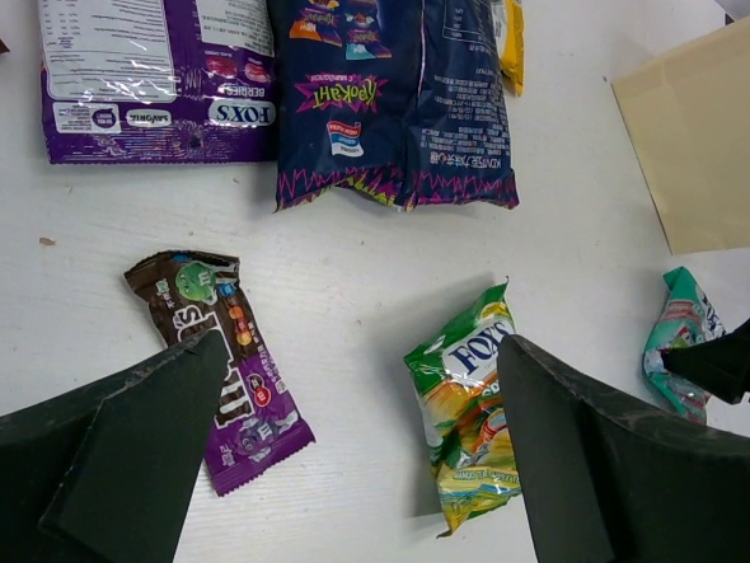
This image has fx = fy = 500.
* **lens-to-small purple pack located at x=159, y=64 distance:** 10 inches
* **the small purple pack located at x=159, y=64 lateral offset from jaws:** Left: 4 inches
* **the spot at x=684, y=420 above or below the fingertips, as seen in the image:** Below
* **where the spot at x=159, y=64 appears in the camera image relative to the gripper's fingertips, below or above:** Above
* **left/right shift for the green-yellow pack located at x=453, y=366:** Right: 2 inches
